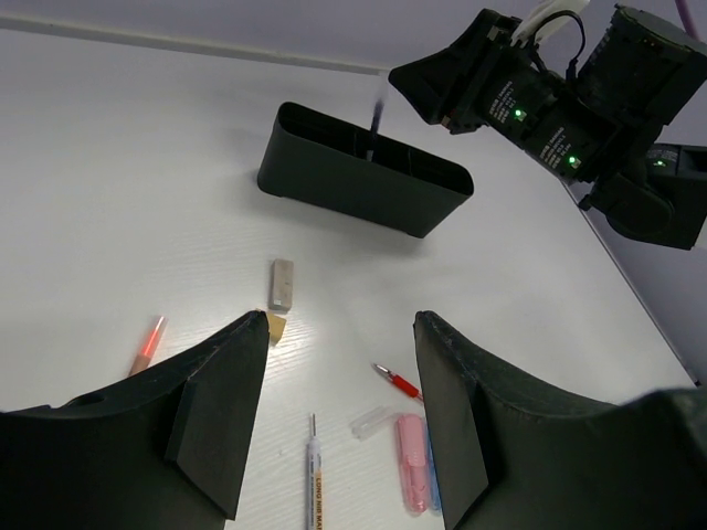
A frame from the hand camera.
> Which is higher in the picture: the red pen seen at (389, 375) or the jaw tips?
the jaw tips
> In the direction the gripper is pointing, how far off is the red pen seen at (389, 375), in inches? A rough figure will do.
5 in
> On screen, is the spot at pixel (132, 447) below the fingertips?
yes
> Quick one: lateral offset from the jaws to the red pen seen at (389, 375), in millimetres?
right 40 mm
